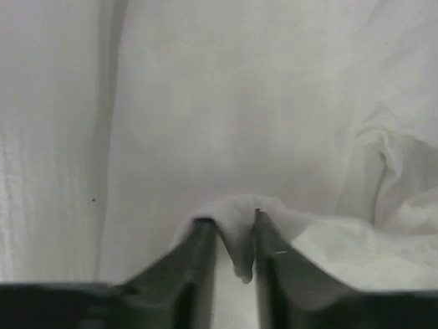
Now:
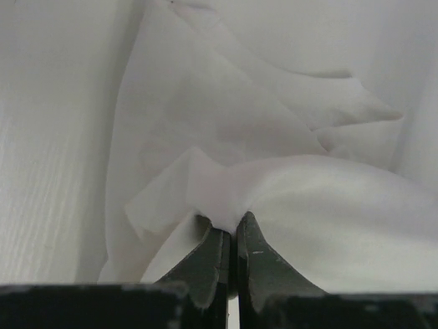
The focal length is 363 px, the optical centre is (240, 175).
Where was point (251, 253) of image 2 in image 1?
on the gripper
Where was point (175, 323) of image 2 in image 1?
on the gripper
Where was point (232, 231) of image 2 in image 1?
on the gripper
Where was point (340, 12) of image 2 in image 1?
out of view
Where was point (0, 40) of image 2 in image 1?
out of view
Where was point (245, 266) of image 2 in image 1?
on the gripper
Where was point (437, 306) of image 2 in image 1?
on the gripper
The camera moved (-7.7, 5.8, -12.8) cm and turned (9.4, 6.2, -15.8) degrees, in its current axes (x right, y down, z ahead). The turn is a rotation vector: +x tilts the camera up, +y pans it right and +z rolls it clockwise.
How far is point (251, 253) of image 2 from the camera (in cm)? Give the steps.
Same point in image 1: it moves with the camera, so can't triangulate
Depth by eye ≈ 9.7 cm
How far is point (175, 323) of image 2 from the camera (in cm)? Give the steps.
Same point in image 1: it moves with the camera, so can't triangulate
Depth by eye ≈ 3.4 cm
